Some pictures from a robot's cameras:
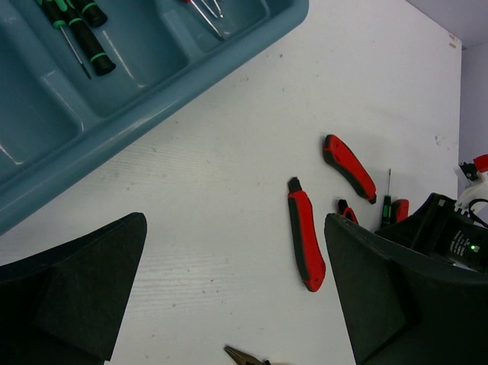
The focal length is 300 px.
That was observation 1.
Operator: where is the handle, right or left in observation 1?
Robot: right
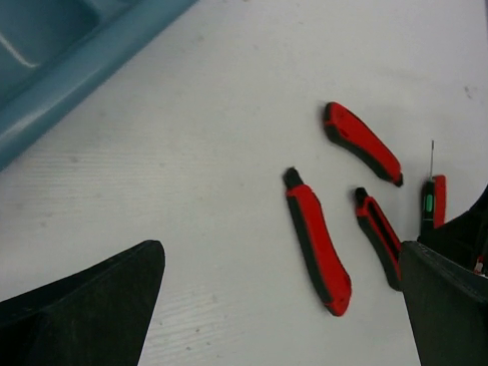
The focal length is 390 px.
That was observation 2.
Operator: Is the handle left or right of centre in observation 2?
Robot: right
